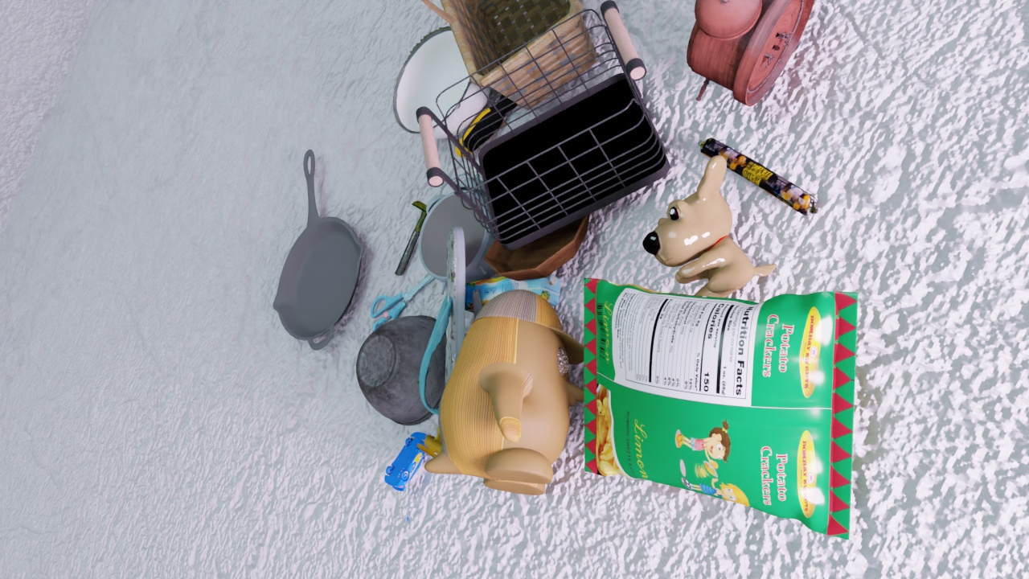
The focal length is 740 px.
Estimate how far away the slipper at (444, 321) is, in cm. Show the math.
Edges: (464, 232), (424, 408)
True span across the line of sight ≈ 21.2 cm
Span in pixels = √((464 - 424)² + (408 - 232)²) = 180 px
Distance = focal length × true span / span in pixels = 740 × 21.2 / 180 = 87.2 cm
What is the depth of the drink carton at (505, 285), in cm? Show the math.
Edges: (466, 296), (561, 289)
True span across the line of sight ≈ 11.2 cm
Span in pixels = √((561 - 466)² + (296 - 289)²) = 95 px
Distance = focal length × true span / span in pixels = 740 × 11.2 / 95 = 87.2 cm
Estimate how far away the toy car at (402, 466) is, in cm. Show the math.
Edges: (420, 431), (396, 490)
True span across the line of sight ≈ 7.9 cm
Span in pixels = √((420 - 396)² + (490 - 431)²) = 64 px
Distance = focal length × true span / span in pixels = 740 × 7.9 / 64 = 91.3 cm
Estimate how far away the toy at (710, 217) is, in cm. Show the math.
Edges: (710, 157), (767, 275)
True span across the line of sight ≈ 12.3 cm
Span in pixels = √((767 - 710)² + (275 - 157)²) = 131 px
Distance = focal length × true span / span in pixels = 740 × 12.3 / 131 = 69.5 cm
